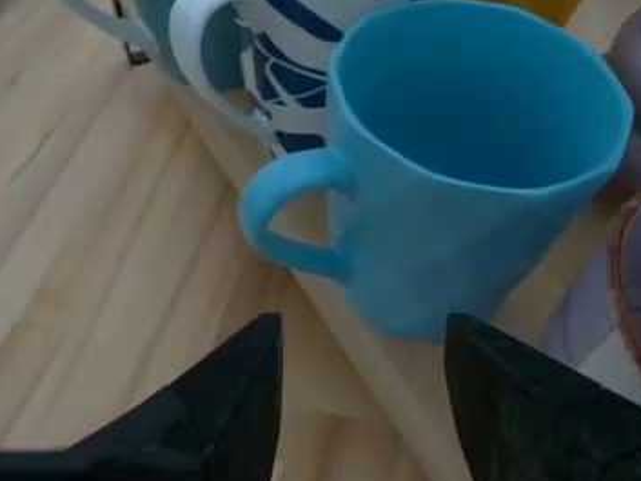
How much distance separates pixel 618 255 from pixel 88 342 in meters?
0.222

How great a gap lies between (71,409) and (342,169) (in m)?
0.164

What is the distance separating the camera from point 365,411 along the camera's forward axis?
0.830 feet

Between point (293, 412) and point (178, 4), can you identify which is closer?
point (178, 4)

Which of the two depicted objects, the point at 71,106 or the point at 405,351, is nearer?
the point at 405,351

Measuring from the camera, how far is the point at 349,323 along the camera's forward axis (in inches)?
9.08

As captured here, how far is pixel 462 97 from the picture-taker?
0.214 m

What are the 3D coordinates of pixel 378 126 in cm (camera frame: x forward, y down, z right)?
(21.5, -4.2, 2.1)

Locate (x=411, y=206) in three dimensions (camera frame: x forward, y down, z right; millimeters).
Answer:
(157, -9, 24)

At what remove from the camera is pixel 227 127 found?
282 mm

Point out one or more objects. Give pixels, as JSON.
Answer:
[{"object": "blue mug", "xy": [462, 167]}]

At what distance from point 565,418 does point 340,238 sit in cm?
13.2

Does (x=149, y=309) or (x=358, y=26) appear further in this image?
(x=149, y=309)

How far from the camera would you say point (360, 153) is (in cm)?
15.6

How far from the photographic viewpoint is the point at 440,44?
20.2cm

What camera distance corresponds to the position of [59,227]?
30.0 centimetres

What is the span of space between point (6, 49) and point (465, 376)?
398 mm

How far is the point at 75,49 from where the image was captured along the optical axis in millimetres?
390
